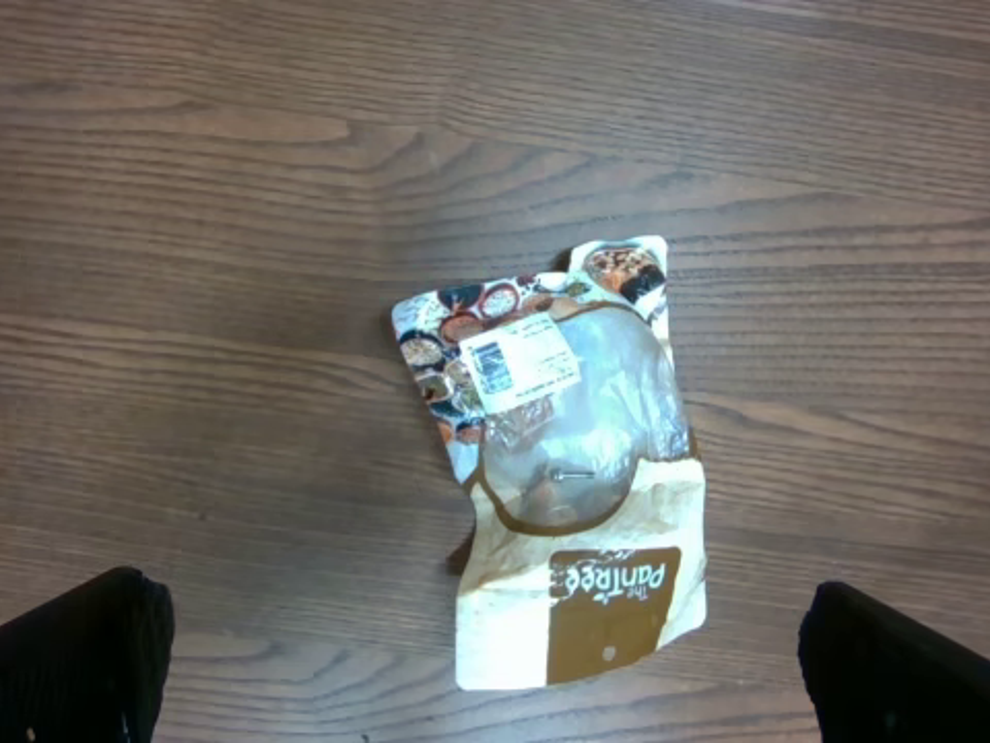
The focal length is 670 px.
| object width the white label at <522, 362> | 2 inches |
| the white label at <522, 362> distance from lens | 12 inches |
